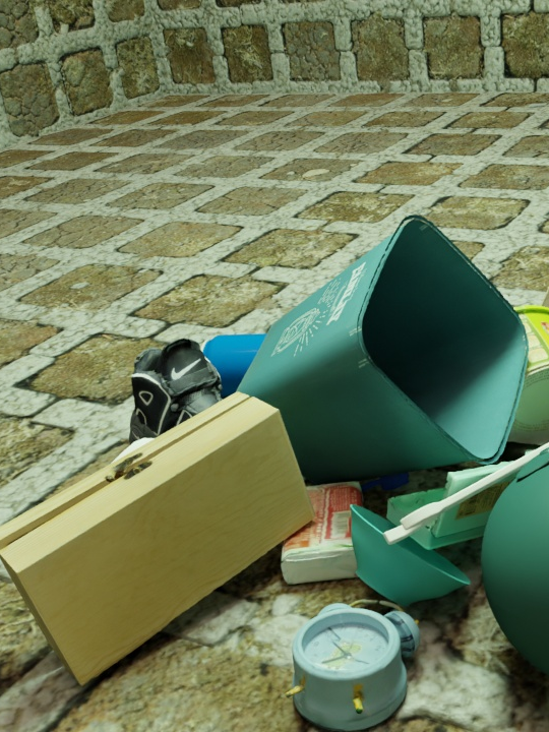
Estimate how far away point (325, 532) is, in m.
0.862
